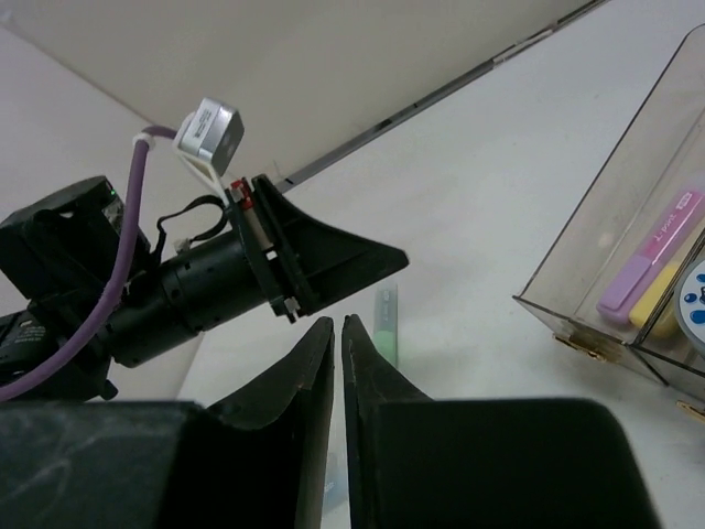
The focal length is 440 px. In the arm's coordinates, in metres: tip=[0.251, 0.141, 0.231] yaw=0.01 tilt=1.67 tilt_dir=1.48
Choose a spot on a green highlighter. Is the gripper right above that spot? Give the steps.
Green highlighter: pixel (386, 298)
Where the gripper would land: (609, 491)
Error right in the picture ≈ -0.144 m
Error up in the picture ≈ 0.245 m
Picture right, in the arm's axes = (cos(yaw), sin(yaw)) = (cos(0.01), sin(0.01)) = (1.000, 0.010)
Picture up, in the arm's axes = (-sin(yaw), cos(yaw)) = (-0.010, 1.000)
Move = error right * picture right + error up * picture up = -0.144 * (1.000, 0.010) + 0.245 * (-0.010, 1.000) = (-0.146, 0.244) m
Target = tip + move = (0.251, 0.141) + (-0.146, 0.244) = (0.105, 0.385) m
Length of the move = sqrt((-0.146)^2 + 0.244^2) = 0.284 m
Lined up (within 0.02 m)? 0.284 >= 0.02, so no
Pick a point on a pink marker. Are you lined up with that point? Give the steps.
Pink marker: pixel (684, 214)
Where the gripper would land: (609, 491)
Error right in the picture ≈ 0.119 m
Error up in the picture ≈ 0.133 m
Picture right, in the arm's axes = (cos(yaw), sin(yaw)) = (cos(0.01), sin(0.01)) = (1.000, 0.010)
Picture up, in the arm's axes = (-sin(yaw), cos(yaw)) = (-0.010, 1.000)
Move = error right * picture right + error up * picture up = 0.119 * (1.000, 0.010) + 0.133 * (-0.010, 1.000) = (0.118, 0.134) m
Target = tip + move = (0.251, 0.141) + (0.118, 0.134) = (0.369, 0.275) m
Length of the move = sqrt(0.118^2 + 0.134^2) = 0.179 m
Lined up (within 0.02 m)? 0.179 >= 0.02, so no
